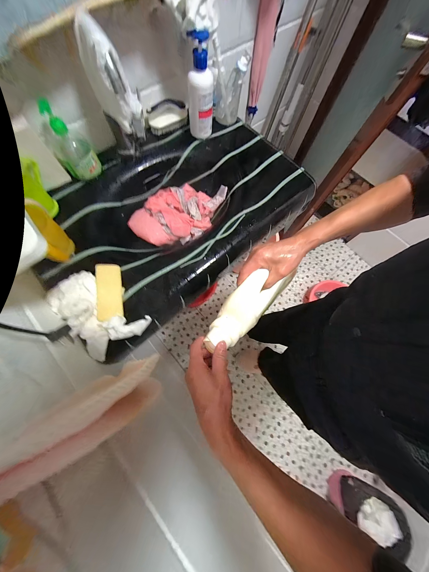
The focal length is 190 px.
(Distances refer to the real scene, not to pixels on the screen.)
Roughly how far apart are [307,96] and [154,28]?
40.38 inches

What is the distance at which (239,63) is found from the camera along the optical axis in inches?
20.71

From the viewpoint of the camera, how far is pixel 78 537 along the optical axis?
178mm

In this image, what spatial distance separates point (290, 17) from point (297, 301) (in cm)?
128.7

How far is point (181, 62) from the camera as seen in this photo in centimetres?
48.5

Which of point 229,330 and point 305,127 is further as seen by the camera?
point 305,127

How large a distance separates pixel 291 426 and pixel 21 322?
1289 mm

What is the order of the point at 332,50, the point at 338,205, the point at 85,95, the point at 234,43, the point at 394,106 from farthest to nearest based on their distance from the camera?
the point at 338,205 > the point at 332,50 > the point at 234,43 > the point at 394,106 > the point at 85,95

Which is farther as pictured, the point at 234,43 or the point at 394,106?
the point at 234,43

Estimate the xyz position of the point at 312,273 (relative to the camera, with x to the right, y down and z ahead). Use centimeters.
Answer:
(71.5, -8.9, 135.9)

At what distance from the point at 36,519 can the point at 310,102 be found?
67.98 inches

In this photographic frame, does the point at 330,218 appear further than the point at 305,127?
No

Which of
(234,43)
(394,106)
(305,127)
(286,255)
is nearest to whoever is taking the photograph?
(286,255)

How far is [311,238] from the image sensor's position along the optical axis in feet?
1.099

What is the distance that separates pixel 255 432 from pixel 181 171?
1.307 m

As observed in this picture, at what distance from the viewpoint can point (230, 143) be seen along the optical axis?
66.4 cm

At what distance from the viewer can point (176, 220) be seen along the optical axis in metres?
0.556

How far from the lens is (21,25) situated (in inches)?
12.10

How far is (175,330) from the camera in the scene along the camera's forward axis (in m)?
1.199

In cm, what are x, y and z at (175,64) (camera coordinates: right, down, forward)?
(-10.2, -58.6, 49.5)

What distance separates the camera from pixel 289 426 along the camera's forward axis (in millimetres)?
1056

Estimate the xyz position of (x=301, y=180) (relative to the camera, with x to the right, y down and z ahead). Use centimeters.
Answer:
(27.6, -33.6, 59.4)

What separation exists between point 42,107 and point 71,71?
109 millimetres
